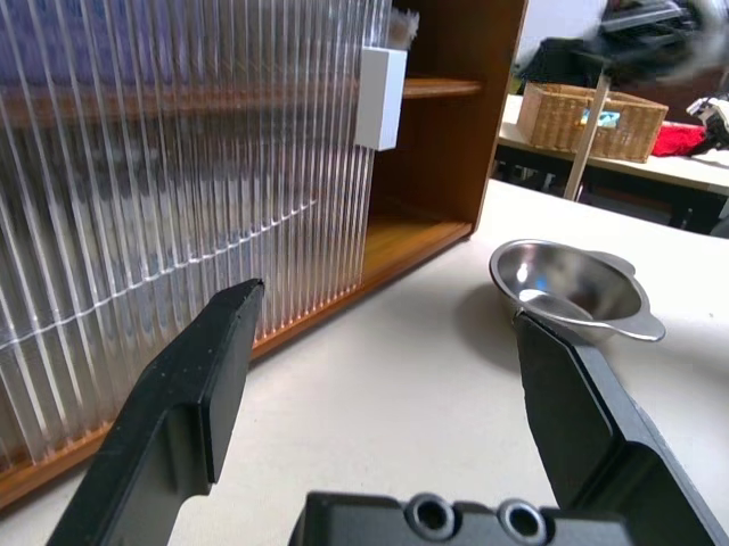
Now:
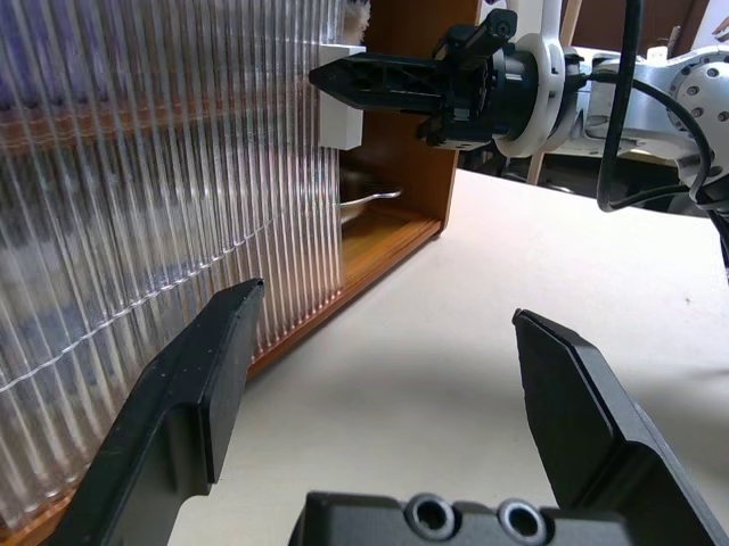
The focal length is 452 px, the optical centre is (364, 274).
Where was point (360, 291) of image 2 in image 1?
[385, 284]
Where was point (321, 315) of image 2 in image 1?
[346, 301]
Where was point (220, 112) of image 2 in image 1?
[265, 102]
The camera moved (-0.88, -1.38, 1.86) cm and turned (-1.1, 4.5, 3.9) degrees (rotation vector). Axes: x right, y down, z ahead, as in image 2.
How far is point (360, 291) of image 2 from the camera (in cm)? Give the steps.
In image 1: (385, 284)
Lens distortion: small
Corrected for the turn = (385, 284) rotated by (1.1, -4.5, -3.9) degrees = (350, 275)
Parallax in y = 275 - 291 = -16 px
Pixels from centre = 275 - 274 = 1 px
Depth = (focal length * move down - pixels from centre * move ahead) / parallax = (452 * (-1.38) - 1 * 1.86) / (-16) = (-623.76 - 1.86) / (-16) = -625.62 / (-16) = 39.1 cm
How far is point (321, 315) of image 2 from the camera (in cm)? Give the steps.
In image 1: (346, 301)
Lens distortion: small
Corrected for the turn = (346, 301) rotated by (1.1, -4.5, -3.9) degrees = (312, 295)
Parallax in y = 295 - 315 = -20 px
Pixels from centre = 295 - 274 = 21 px
Depth = (focal length * move down - pixels from centre * move ahead) / parallax = (452 * (-1.38) - 21 * 1.86) / (-20) = (-623.76 - 39.06) / (-20) = -662.82 / (-20) = 33.1 cm
